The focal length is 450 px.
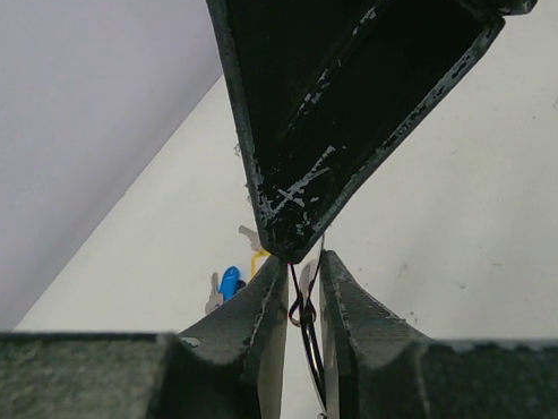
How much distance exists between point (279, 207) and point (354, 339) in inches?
2.03

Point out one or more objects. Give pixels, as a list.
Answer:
- keyring [306, 313]

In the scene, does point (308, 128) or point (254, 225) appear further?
point (254, 225)

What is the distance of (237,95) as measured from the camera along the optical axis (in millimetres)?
105

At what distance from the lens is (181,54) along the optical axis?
737 mm

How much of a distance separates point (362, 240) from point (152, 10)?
518 mm

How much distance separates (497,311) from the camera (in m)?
0.299

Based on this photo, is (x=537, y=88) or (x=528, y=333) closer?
(x=528, y=333)

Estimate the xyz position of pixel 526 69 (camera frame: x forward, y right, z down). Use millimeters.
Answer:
(422, 246, -139)

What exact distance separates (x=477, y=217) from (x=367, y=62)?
0.291 m

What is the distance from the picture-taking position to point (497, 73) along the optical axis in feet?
1.441

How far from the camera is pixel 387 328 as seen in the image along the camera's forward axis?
0.081m

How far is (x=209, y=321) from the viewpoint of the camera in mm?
89

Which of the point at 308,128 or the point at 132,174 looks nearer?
the point at 308,128

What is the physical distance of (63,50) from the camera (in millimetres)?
610

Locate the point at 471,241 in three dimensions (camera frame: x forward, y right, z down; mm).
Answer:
(342, 152, 26)

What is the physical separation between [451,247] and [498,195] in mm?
60

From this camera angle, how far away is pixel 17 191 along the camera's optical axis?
1.964 ft
